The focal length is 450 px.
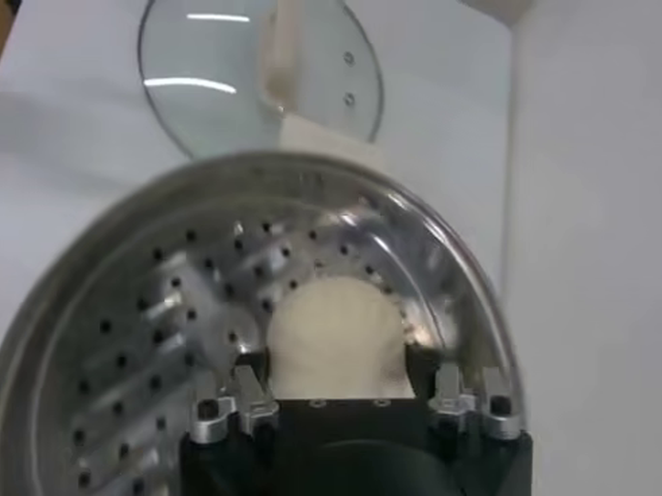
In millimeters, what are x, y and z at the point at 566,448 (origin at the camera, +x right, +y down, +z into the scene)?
(243, 206, 457)

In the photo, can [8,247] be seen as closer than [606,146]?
Yes

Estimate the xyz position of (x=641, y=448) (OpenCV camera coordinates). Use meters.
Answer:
(0.278, 0.179, 0.399)

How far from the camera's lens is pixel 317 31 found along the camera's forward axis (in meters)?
0.560

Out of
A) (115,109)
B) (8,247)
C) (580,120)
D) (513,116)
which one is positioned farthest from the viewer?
(513,116)

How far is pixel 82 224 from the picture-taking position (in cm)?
42.0

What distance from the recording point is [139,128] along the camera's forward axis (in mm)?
457

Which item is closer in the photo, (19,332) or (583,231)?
(19,332)

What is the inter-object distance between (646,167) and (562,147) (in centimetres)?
11.3

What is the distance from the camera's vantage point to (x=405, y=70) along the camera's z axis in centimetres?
59.8

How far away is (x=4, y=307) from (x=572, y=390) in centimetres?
55.9

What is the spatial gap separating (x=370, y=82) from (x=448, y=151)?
5.37 inches

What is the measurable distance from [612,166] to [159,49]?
513 millimetres

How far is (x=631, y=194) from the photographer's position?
0.467 m

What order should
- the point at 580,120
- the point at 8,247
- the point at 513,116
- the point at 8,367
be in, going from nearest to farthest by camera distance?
1. the point at 8,367
2. the point at 8,247
3. the point at 580,120
4. the point at 513,116

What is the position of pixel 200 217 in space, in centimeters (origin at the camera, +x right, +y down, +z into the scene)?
(-8.2, -1.9, 27.5)

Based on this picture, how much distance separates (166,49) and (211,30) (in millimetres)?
58

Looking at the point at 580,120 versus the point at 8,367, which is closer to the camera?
the point at 8,367

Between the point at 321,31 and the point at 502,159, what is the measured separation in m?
0.300

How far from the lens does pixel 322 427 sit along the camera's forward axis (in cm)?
14.6

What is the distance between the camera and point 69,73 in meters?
0.444

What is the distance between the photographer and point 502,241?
0.600 m

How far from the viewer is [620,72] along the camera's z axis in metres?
0.512
